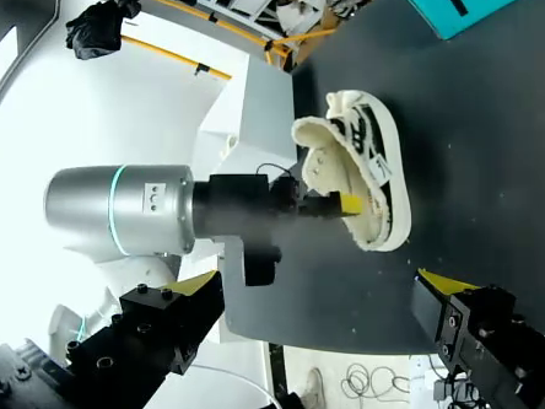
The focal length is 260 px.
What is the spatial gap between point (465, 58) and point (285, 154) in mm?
391

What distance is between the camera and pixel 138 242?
0.24 meters

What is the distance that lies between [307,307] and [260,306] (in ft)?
0.57

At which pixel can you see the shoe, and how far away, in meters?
[382,170], 0.294 meters

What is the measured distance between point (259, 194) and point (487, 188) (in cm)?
25.0

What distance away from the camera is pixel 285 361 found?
1643mm

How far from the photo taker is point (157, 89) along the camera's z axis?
1.70 metres

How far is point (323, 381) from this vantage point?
1.31 metres

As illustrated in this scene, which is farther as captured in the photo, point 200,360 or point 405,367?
point 200,360

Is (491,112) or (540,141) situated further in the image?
(491,112)

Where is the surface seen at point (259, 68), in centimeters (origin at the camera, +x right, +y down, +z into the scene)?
(-4.4, -33.9, 59.1)

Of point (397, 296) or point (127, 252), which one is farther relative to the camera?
point (397, 296)

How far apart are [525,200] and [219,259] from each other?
1.24 m

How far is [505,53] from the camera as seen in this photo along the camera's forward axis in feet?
0.61

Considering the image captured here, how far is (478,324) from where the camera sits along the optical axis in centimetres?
5.1

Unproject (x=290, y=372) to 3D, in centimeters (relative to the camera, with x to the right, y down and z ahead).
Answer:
(7.0, 120.9, 158.1)

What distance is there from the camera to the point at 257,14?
1915 mm

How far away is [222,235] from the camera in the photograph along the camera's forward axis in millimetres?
258
